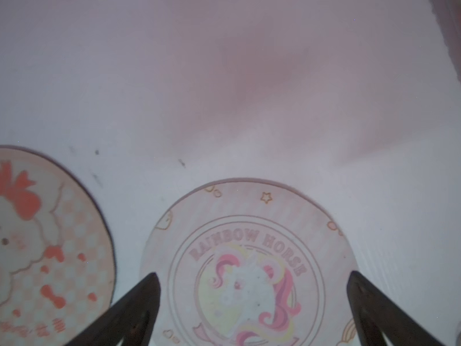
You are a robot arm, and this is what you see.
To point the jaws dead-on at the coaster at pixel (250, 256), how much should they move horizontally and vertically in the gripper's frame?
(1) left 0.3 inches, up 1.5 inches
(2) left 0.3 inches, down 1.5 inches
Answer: 2
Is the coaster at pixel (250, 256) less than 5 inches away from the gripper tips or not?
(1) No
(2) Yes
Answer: 2
